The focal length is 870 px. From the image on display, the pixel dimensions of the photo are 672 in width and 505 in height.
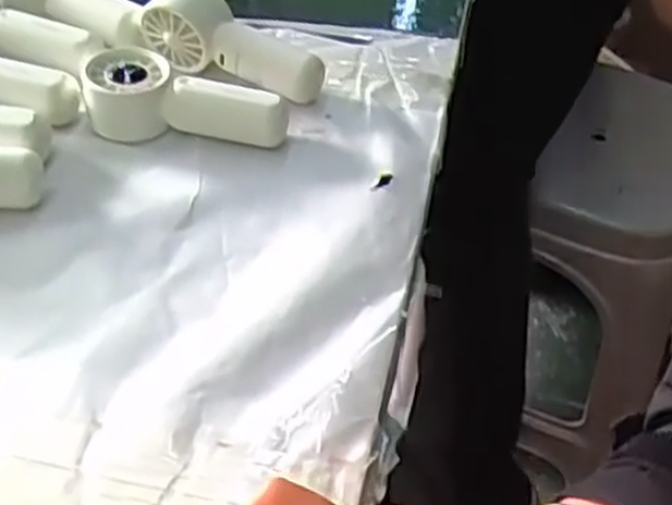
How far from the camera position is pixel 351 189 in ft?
1.519

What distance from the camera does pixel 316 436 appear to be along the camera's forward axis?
361 millimetres

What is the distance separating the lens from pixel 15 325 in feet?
1.309

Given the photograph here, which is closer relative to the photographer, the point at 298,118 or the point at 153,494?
the point at 153,494

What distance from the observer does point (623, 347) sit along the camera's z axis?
3.120 feet

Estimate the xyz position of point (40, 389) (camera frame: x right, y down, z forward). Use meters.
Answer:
(-0.124, 0.058, 0.377)

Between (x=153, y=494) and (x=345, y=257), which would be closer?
(x=153, y=494)

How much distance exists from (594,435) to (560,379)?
222 mm

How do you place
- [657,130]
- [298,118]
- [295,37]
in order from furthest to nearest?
[657,130] > [295,37] > [298,118]

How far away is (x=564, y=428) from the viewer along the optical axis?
103.7cm

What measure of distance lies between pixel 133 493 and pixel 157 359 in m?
0.065

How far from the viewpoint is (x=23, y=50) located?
50.9 centimetres

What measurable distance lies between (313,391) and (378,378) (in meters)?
0.030

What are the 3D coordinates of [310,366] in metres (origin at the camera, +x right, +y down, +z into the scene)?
(-0.011, 0.050, 0.387)

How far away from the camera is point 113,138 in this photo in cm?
49.1

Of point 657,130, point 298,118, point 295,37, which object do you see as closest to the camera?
point 298,118

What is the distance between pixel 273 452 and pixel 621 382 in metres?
0.725

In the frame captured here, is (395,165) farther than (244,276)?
Yes

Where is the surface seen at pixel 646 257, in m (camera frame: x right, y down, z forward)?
(0.314, 0.005, 0.855)

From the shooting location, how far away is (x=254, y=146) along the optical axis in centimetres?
48.9

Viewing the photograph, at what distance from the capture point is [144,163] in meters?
0.477

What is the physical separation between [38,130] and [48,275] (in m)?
0.090

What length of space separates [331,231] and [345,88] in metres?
0.129
